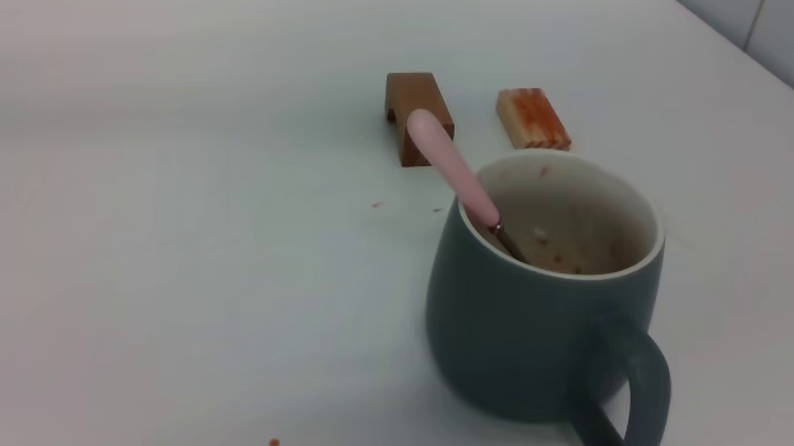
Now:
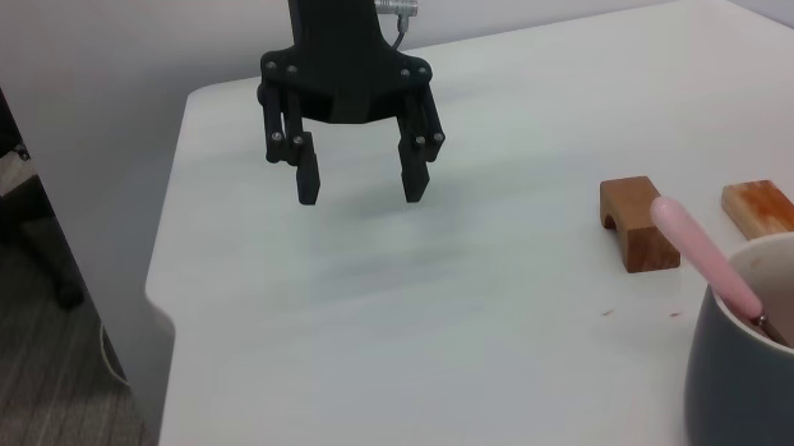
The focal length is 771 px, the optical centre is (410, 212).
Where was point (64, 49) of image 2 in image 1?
out of view
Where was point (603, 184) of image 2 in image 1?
[389, 76]
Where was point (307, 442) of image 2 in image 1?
[49, 320]
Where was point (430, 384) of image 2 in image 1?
[191, 265]
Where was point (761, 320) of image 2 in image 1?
[497, 228]
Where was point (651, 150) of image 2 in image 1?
[444, 43]
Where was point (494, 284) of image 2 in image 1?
[271, 167]
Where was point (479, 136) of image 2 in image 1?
[276, 4]
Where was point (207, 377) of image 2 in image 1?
out of view
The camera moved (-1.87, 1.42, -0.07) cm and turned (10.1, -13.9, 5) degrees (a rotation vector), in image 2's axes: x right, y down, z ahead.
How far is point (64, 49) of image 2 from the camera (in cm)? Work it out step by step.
Match in image 1: out of view, so can't triangulate
Depth ≈ 83.8 cm
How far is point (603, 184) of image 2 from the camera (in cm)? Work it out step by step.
Match in image 1: (389, 76)
Lens distortion: small
With the camera's turn undone = (389, 76) rotated by (-10.1, 13.9, -5) degrees = (572, 206)
Parallax in x = 572 - 603 = -31 px
Pixels from centre = 572 - 410 = 162 px
Depth = (focal length * move right - pixels from centre * move ahead) / parallax = (771 * (-1.87) - 162 * (-0.07)) / (-31) = (-1441.77 - (-11.34)) / (-31) = -1430.43 / (-31) = 46.1 cm
